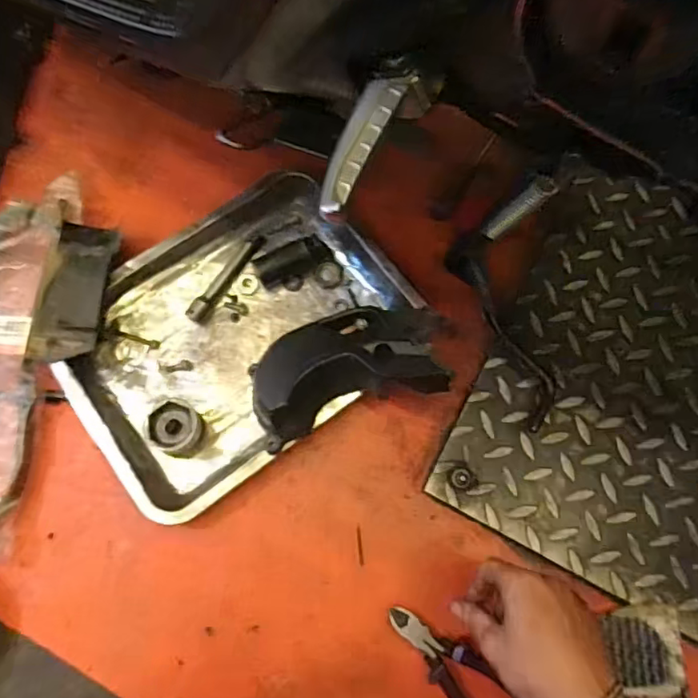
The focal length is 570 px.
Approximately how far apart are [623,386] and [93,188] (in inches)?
25.39

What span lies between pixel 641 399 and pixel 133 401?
540mm

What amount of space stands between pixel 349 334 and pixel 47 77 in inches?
20.66

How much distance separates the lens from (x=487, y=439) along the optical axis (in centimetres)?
60.0

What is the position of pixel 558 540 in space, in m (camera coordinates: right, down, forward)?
(0.210, 0.192, 0.571)

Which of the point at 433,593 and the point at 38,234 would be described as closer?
the point at 433,593

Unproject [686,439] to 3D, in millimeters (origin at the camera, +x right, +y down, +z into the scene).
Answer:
(354, 95, 599)

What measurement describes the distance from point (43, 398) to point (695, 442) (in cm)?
68.1

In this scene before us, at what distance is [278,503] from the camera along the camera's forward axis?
1.905 ft

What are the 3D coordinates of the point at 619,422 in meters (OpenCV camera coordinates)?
(0.287, 0.077, 0.604)

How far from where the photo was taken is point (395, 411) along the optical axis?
60.3 centimetres

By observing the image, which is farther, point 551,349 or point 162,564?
point 551,349

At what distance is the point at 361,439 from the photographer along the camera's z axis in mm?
598

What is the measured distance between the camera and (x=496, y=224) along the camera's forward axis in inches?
22.39

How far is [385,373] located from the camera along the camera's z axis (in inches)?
20.82

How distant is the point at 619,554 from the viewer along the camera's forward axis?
0.57 metres

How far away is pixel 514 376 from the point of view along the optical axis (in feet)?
2.02

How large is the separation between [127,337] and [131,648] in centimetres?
31.2

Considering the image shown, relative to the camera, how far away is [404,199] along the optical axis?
688 millimetres

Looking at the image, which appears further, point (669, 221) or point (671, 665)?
point (669, 221)
